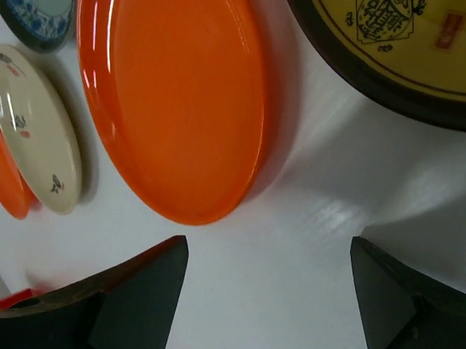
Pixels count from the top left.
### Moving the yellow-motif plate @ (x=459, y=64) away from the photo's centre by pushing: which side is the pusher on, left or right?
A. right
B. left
B

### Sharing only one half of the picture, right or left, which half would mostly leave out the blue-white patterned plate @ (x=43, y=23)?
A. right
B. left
A

